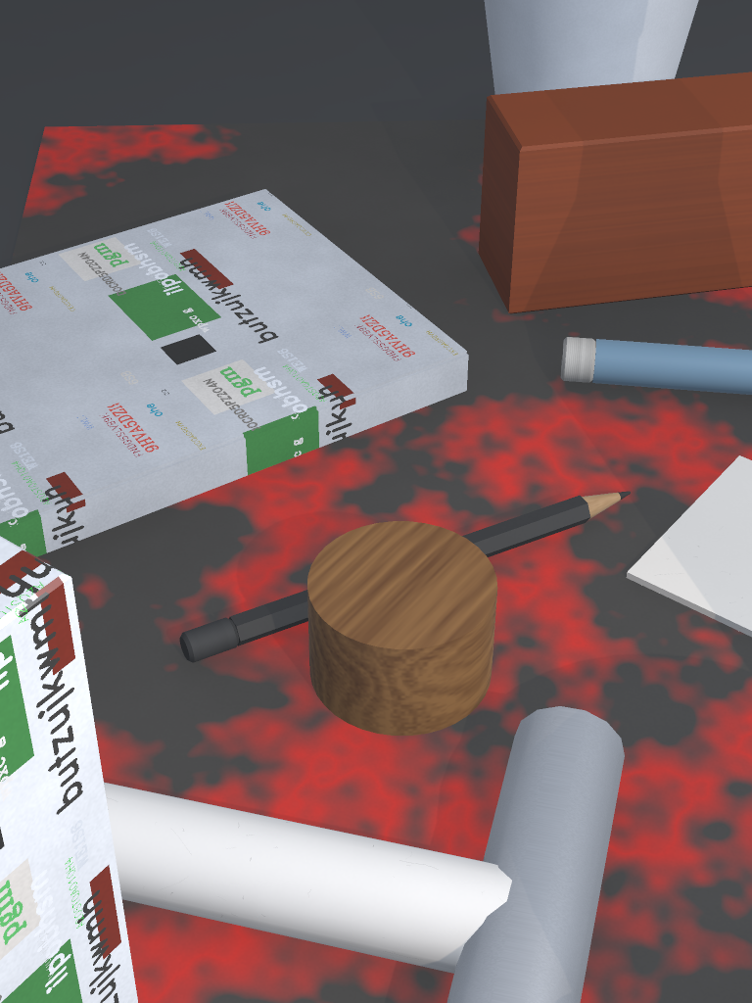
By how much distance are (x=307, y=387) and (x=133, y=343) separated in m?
0.063

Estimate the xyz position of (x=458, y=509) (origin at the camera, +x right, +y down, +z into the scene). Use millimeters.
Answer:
(25, 2, 477)

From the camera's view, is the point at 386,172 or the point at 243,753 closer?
the point at 243,753

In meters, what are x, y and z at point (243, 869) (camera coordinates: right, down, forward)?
(-0.029, 0.080, 0.346)

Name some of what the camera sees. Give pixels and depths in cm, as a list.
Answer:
- cylinder (401,627): 39.3 cm

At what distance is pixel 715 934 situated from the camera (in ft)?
1.183

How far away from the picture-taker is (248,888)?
345mm

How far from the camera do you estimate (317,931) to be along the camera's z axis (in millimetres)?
344

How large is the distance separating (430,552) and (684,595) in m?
0.080

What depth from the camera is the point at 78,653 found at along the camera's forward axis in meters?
0.224

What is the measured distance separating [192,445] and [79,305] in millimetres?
90

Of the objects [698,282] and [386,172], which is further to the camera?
[386,172]

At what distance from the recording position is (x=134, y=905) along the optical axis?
0.366 m

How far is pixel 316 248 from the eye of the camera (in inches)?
22.30

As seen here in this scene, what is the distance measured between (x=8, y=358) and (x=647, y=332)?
8.56 inches

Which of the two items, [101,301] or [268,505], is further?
[101,301]

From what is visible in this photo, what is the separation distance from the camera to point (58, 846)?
23.9 centimetres

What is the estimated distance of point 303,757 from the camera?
401mm
